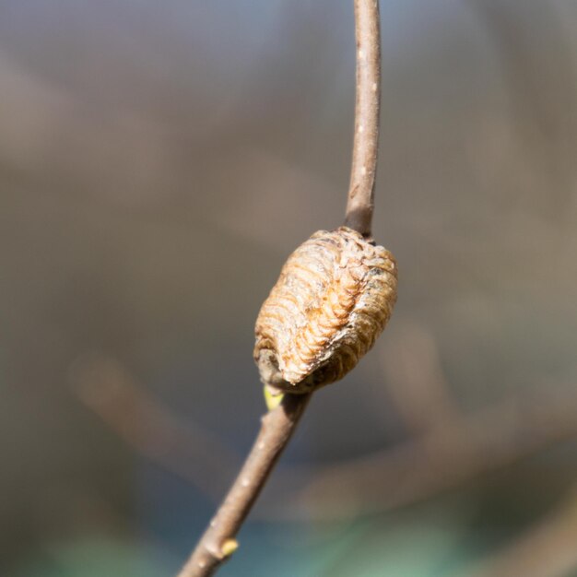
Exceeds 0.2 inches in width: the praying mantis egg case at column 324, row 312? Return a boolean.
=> true
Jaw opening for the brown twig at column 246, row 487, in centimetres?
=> 0.4 centimetres
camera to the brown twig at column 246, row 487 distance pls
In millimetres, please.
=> 164 millimetres
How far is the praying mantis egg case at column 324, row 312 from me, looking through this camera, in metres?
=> 0.148 metres
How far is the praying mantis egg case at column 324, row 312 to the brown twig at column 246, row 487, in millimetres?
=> 32 millimetres
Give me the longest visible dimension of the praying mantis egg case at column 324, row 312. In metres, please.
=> 0.024 metres
